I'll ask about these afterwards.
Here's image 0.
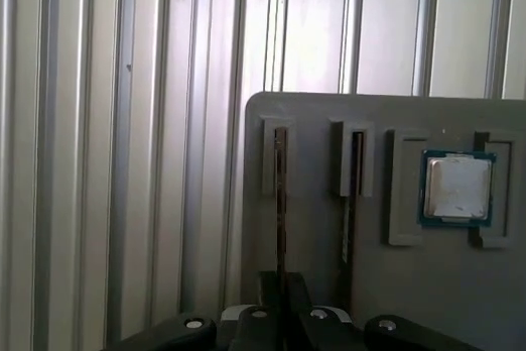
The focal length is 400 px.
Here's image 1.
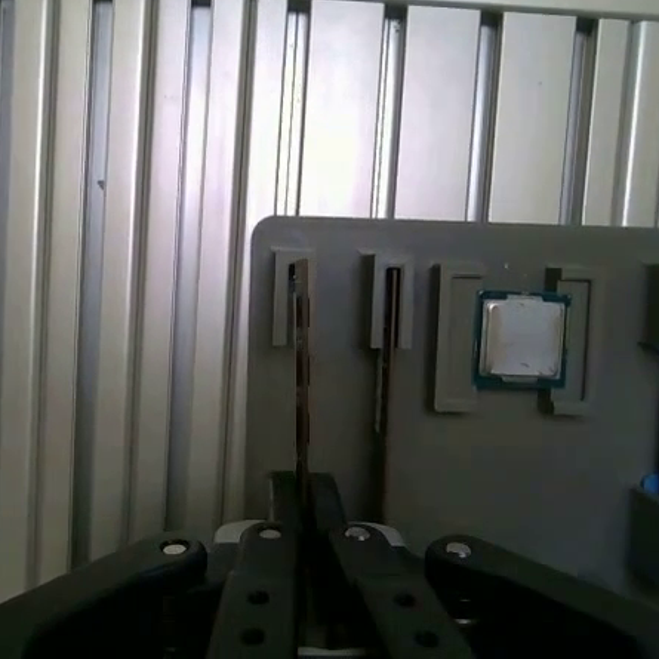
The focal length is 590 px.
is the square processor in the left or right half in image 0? right
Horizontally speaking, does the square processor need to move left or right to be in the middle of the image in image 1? left
